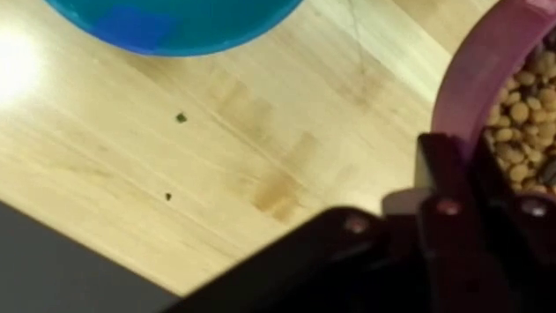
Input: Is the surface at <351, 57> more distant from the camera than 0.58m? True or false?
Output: false
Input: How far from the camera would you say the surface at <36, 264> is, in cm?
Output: 36.0cm
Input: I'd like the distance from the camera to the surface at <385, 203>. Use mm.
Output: 145mm
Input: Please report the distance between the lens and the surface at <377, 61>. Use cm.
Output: 32.3cm
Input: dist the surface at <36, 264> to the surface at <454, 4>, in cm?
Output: 25.6cm
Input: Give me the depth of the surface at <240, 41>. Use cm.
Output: 25.6cm
